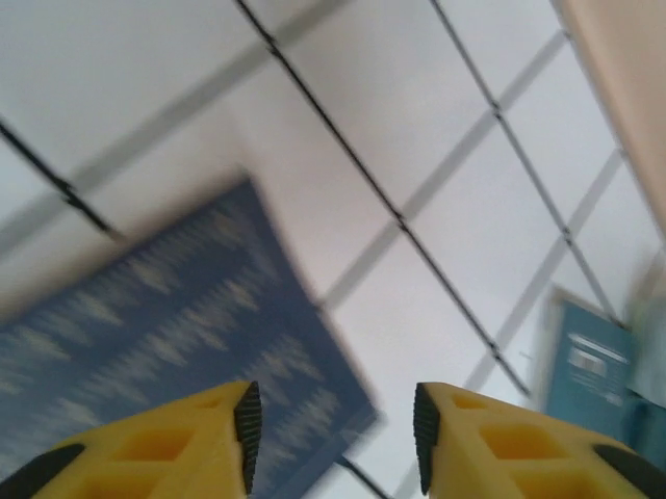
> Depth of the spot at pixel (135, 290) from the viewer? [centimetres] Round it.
Approximately 13 centimetres.
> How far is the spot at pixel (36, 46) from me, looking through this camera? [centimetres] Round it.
Roughly 13 centimetres.
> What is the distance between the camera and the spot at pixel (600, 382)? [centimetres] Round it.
It's roughly 27 centimetres from the lens.
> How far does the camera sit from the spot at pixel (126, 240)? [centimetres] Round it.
Its depth is about 15 centimetres.
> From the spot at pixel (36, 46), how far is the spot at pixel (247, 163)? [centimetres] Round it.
~8 centimetres
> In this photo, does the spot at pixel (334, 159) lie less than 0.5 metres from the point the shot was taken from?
Yes.
